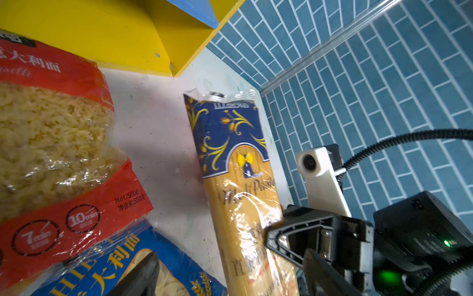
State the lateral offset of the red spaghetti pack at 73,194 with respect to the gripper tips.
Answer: Left: 0.133 meters.
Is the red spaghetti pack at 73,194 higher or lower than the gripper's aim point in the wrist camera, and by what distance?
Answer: Up: 0.001 meters.
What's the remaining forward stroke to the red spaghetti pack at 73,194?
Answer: About 0.056 meters.
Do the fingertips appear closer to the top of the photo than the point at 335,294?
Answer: Yes.
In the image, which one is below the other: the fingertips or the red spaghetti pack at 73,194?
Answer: The fingertips.
